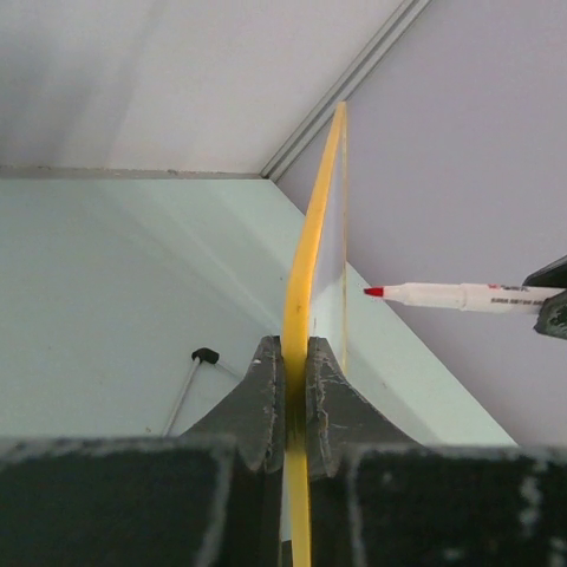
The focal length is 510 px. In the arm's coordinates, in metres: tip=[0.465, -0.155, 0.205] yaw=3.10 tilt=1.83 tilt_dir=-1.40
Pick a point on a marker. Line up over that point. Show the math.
Marker: at (488, 298)
Where the gripper would land: (300, 349)
Gap right in the image ≈ 0.057 m
Gap up in the image ≈ 0.036 m
Image right, in the arm's axes = (cos(yaw), sin(yaw)) = (cos(3.10), sin(3.10)) = (-0.999, 0.042)
Image up, in the arm's axes = (-sin(yaw), cos(yaw)) = (-0.042, -0.999)
Move = gap right × image right + gap up × image up = 0.057 × (-0.999, 0.042) + 0.036 × (-0.042, -0.999) = (-0.058, -0.034) m
New position = tip + move = (0.465, -0.155) + (-0.058, -0.034) = (0.407, -0.189) m
Distance to move = √((-0.058)² + (-0.034)²) = 0.067 m
Lined up before moving (within 0.02 m)? 0.067 ≥ 0.02, so no
